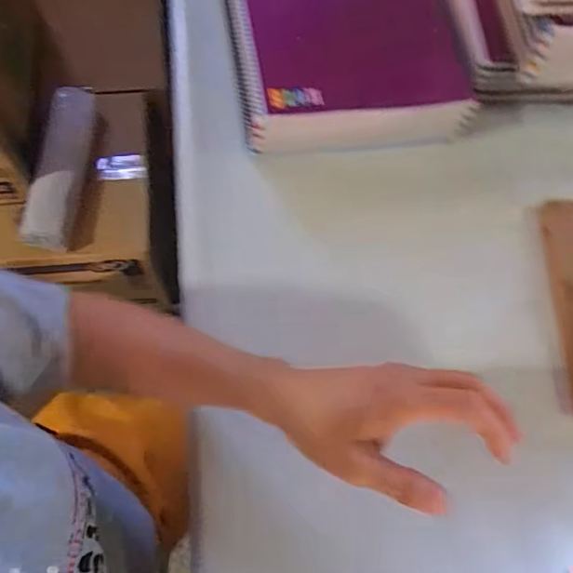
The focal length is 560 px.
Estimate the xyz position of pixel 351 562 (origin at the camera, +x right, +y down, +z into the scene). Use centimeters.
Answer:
(5.6, 24.1, 48.9)

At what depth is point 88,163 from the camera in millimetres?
965

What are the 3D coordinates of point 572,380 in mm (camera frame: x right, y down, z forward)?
(247, 81, 483)

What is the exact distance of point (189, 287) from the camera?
0.492 m

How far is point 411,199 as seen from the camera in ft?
1.724

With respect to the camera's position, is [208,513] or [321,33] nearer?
[208,513]

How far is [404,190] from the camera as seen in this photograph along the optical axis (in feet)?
1.742

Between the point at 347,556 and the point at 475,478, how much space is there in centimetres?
13.1

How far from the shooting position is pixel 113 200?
0.975 m

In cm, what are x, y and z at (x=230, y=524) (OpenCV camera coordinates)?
(-5.2, 22.0, 51.9)

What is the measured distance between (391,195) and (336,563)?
336 millimetres

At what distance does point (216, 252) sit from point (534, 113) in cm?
36.3

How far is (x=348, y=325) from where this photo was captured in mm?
487

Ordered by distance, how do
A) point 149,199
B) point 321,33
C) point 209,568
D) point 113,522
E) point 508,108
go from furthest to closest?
point 149,199 → point 321,33 → point 508,108 → point 209,568 → point 113,522

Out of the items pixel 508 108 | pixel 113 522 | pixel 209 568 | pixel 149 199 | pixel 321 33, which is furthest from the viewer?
pixel 149 199

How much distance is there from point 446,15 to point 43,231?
2.090 ft

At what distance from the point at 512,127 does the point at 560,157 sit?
5.7 cm

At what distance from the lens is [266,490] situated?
53.0cm

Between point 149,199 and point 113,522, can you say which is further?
point 149,199

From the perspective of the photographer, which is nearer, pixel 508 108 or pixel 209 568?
pixel 209 568

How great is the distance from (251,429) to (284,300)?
5.85 inches

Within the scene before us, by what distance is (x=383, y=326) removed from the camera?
48.6 centimetres

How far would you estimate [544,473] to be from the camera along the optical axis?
0.464m
